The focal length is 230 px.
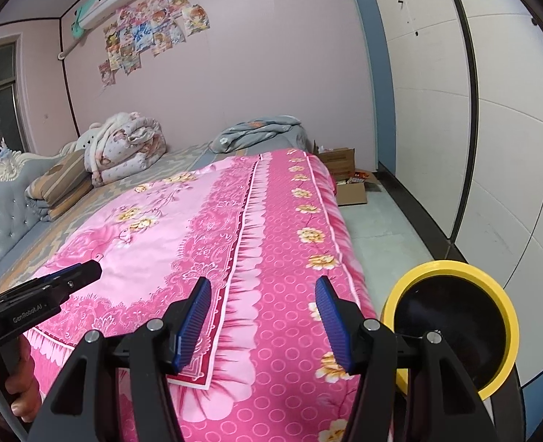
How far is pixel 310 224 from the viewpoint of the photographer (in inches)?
17.47

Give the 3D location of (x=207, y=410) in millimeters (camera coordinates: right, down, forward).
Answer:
(-62, 188, 157)

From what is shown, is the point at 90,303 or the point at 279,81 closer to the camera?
the point at 90,303

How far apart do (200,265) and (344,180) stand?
142.8 centimetres

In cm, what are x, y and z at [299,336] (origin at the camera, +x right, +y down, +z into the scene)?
(3.3, 13.3, 23.6)

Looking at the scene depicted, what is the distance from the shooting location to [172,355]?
0.208ft

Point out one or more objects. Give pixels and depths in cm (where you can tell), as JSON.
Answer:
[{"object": "bin", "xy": [458, 330]}, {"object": "bed", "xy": [197, 219], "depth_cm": 52.3}, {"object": "panelled wall", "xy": [483, 131]}, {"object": "folded blanket", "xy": [127, 149], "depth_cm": 130.6}, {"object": "crumpled cover", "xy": [259, 131], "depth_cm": 131.8}, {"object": "headboard", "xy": [2, 201]}]

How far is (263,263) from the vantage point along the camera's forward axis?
1.182ft

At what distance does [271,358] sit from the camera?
0.212 metres

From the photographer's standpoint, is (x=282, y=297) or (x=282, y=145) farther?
(x=282, y=145)

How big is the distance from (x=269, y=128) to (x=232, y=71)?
2.108 feet

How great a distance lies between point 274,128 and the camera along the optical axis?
53.67 inches

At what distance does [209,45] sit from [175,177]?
1.252 meters

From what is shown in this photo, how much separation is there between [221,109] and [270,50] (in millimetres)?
628

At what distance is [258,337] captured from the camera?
0.238 meters

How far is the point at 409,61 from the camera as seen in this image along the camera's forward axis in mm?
783

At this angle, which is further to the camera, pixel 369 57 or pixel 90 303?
pixel 369 57

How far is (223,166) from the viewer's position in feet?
2.956
